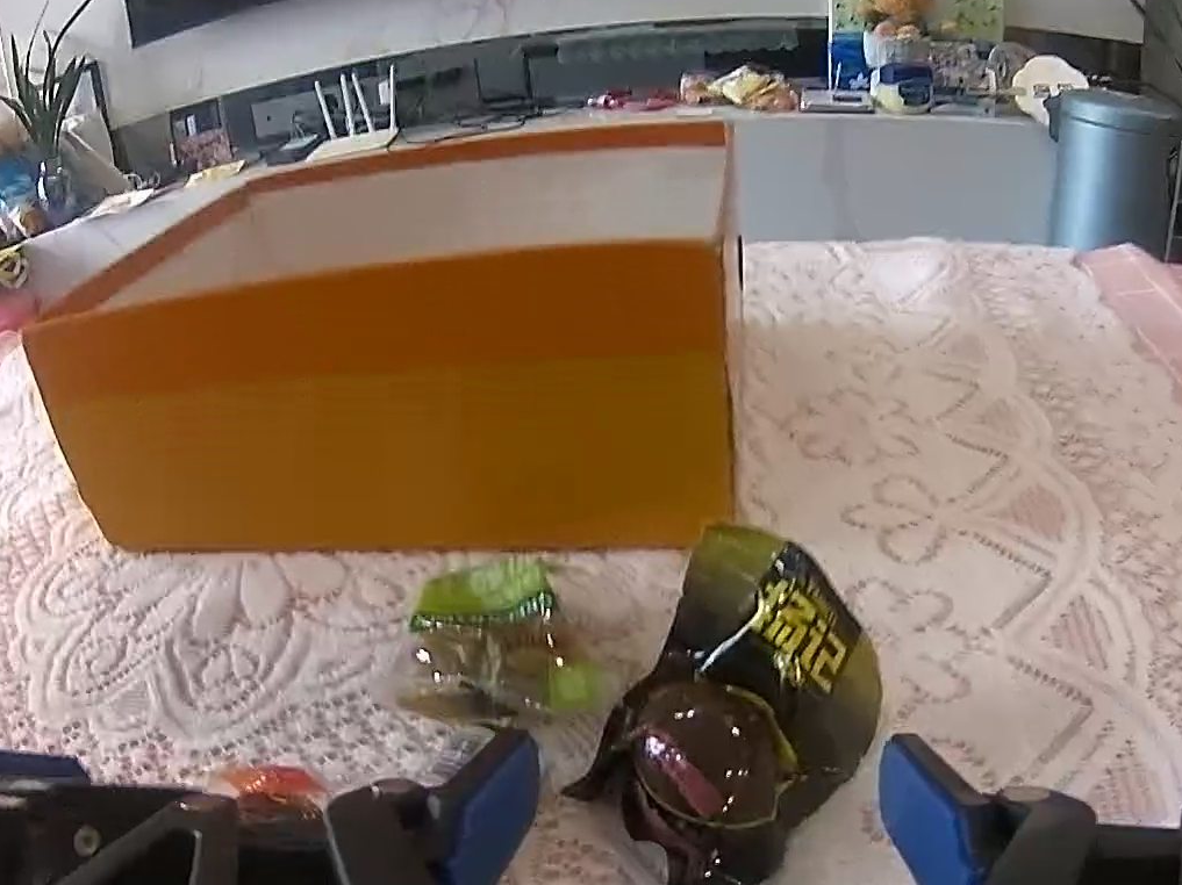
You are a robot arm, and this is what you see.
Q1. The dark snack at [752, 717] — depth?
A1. Roughly 22.5 centimeters

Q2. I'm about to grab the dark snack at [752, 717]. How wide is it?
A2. Roughly 6.3 centimeters

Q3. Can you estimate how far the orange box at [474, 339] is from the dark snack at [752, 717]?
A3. Roughly 15.0 centimeters

